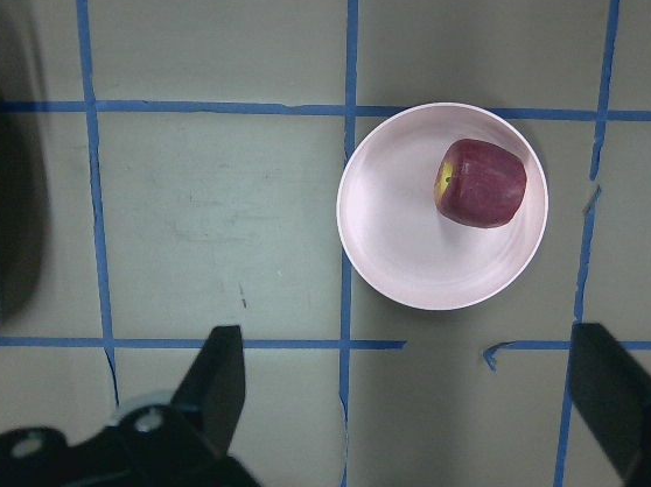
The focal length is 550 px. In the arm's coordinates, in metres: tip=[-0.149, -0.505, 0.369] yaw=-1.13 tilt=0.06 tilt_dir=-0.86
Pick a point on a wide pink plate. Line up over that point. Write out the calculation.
Wide pink plate: pixel (431, 262)
Where the gripper would land: (367, 173)
Error right in the image ≈ 0.062 m
Error up in the image ≈ -0.091 m
Image right, in the arm's axes = (cos(yaw), sin(yaw)) = (cos(-1.13), sin(-1.13)) = (0.427, -0.904)
Image up, in the arm's axes = (-sin(yaw), cos(yaw)) = (0.904, 0.427)
Move = error right × image right + error up × image up = 0.062 × (0.427, -0.904) + (-0.091) × (0.904, 0.427) = (-0.056, -0.095) m
Target = tip + move = (-0.149, -0.505) + (-0.056, -0.095) = (-0.205, -0.600) m
Length of the move = √((-0.056)² + (-0.095)²) = 0.110 m
Lined up already (within 0.02 m)? 0.110 ≥ 0.02, so no
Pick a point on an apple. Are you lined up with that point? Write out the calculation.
Apple: pixel (480, 183)
Where the gripper would land: (367, 173)
Error right in the image ≈ 0.090 m
Error up in the image ≈ -0.001 m
Image right, in the arm's axes = (cos(yaw), sin(yaw)) = (cos(-1.13), sin(-1.13)) = (0.427, -0.904)
Image up, in the arm's axes = (-sin(yaw), cos(yaw)) = (0.904, 0.427)
Move = error right × image right + error up × image up = 0.090 × (0.427, -0.904) + (-0.001) × (0.904, 0.427) = (0.038, -0.082) m
Target = tip + move = (-0.149, -0.505) + (0.038, -0.082) = (-0.111, -0.587) m
Length of the move = √(0.038² + (-0.082)²) = 0.090 m
Lined up (within 0.02 m)? 0.090 ≥ 0.02, so no
